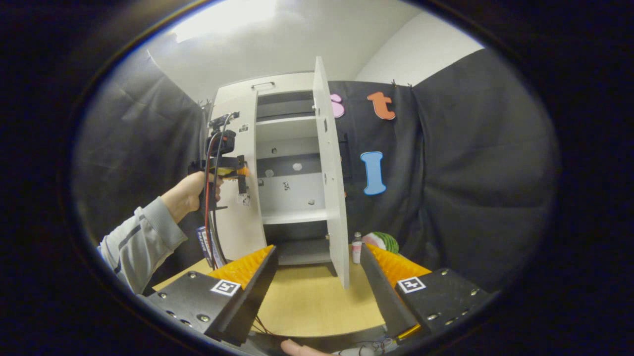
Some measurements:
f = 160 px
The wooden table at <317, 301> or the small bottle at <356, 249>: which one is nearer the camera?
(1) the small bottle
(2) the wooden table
(2)
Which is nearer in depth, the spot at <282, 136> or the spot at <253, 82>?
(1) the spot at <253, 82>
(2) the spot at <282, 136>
(1)
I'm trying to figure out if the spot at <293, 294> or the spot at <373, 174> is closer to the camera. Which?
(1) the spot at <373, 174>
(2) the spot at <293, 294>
(2)
